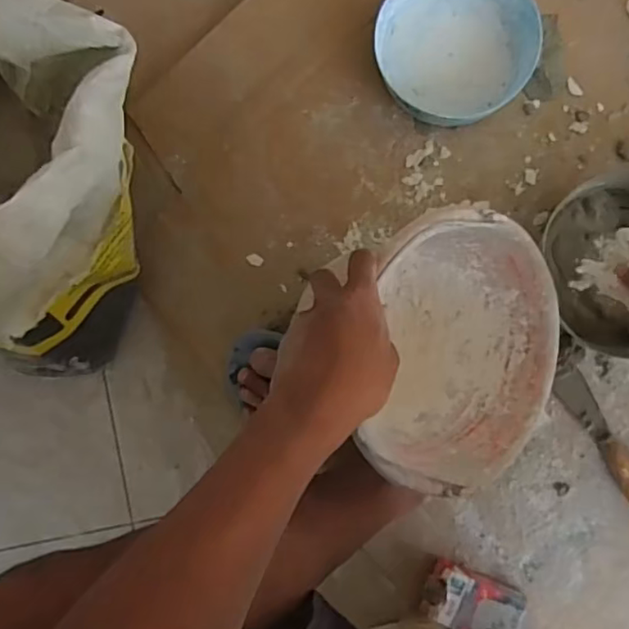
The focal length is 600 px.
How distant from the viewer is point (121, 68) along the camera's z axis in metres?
0.468

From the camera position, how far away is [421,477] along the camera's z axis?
0.477 meters

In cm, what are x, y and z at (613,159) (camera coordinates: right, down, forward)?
(33.7, -17.5, 64.2)

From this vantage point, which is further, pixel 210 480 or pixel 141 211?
pixel 141 211

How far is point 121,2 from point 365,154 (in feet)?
1.071

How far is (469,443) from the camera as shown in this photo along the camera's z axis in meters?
0.555

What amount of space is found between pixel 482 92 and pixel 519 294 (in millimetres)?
249

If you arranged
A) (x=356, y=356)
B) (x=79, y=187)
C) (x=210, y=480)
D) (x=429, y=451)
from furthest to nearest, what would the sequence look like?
(x=429, y=451), (x=79, y=187), (x=356, y=356), (x=210, y=480)

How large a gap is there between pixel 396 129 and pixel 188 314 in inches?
12.48

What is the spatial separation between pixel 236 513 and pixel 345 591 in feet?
1.479

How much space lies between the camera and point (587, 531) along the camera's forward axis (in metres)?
0.647

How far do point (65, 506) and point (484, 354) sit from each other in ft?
1.651

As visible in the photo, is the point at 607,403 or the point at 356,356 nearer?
the point at 356,356

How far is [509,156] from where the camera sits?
0.650m

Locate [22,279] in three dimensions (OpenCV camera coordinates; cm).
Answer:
(-20.4, -2.6, 44.7)

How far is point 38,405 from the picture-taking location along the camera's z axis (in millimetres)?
723

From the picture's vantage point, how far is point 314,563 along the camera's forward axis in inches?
17.81

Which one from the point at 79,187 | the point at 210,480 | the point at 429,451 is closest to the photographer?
the point at 210,480

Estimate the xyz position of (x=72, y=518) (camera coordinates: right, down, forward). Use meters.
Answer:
(-0.270, 0.229, 0.719)

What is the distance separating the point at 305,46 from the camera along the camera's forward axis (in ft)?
2.187

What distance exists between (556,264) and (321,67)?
0.340 metres

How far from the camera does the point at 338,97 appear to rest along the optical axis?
0.672m

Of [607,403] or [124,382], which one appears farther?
[124,382]
